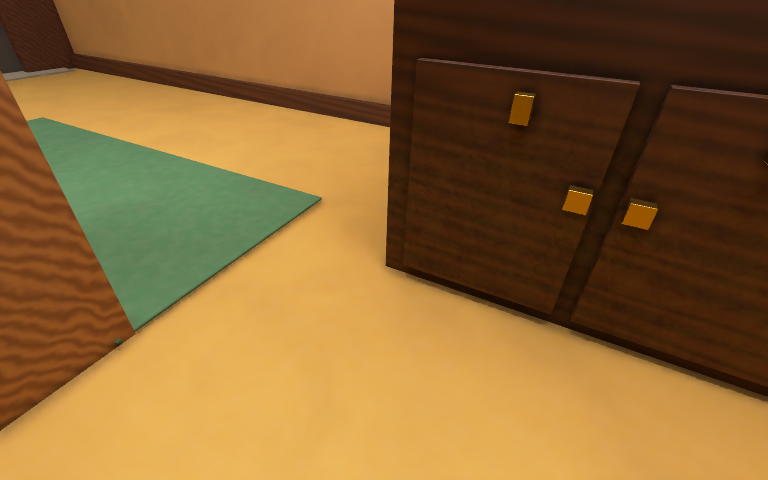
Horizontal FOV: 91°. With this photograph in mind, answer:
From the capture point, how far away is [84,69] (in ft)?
12.281

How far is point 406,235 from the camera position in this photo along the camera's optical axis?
113.0 centimetres

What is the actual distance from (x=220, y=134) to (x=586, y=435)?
233.1cm

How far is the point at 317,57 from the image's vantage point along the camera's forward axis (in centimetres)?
253.6

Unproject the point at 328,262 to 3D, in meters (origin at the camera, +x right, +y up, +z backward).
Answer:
(-0.190, -0.077, -1.281)

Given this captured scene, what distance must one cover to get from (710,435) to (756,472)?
84 mm

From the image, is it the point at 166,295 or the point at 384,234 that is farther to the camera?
the point at 384,234

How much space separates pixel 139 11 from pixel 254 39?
1222mm

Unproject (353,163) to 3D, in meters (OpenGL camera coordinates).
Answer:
(-0.161, 0.404, -1.982)

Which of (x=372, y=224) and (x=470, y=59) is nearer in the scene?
(x=470, y=59)

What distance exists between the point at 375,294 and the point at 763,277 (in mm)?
891

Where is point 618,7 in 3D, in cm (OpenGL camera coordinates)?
(42.1, 41.7, -67.3)

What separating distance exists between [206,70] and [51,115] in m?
1.099

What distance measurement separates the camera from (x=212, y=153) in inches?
80.66

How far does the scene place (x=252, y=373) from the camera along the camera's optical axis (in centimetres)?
91.5

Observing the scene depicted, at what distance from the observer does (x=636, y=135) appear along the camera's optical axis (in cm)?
75.6

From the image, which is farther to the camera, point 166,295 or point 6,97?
point 166,295

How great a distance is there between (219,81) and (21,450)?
2.857m

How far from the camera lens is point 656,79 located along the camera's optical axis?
2.291ft

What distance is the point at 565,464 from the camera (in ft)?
2.485

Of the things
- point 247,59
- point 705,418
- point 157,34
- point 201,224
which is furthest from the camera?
point 157,34

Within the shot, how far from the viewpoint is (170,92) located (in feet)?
10.165

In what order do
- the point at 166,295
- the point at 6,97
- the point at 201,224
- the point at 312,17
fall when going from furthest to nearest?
the point at 312,17 → the point at 201,224 → the point at 166,295 → the point at 6,97
